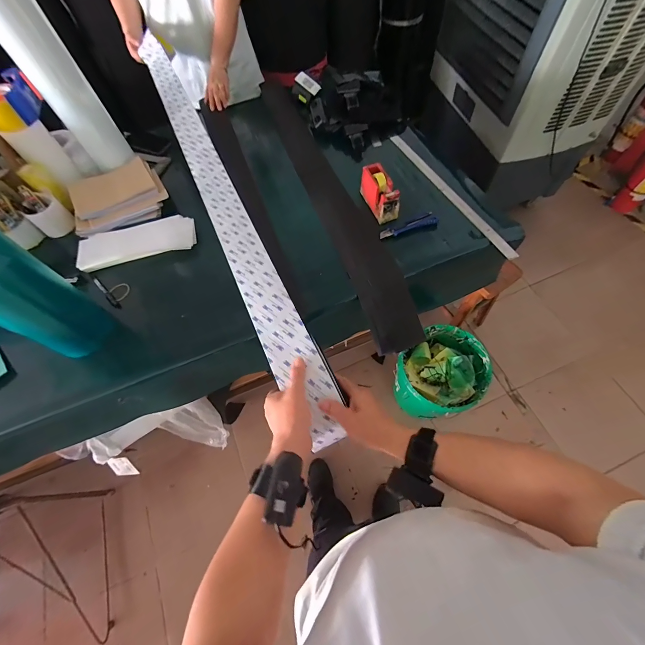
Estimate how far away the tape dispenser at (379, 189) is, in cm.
79.9
